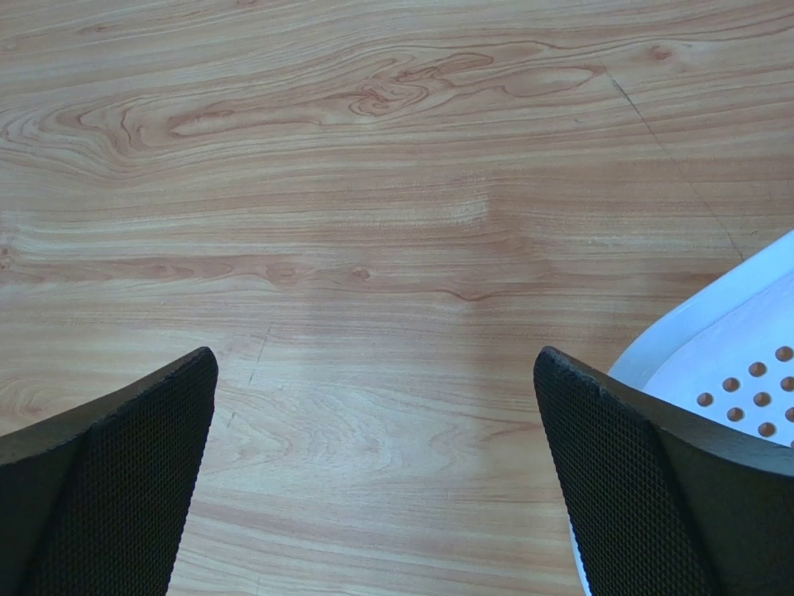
<question>In which lateral direction, left or right, does the white perforated basket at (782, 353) sit relative to the gripper? Reply in plain English.</question>
<answer>It's right for the white perforated basket.</answer>
<question>What is the forward (approach-axis) distance from the jaw tips to the white perforated basket in mm? Roughly is fine. Reply in plain English.</question>
<answer>37 mm from the fingertips.</answer>
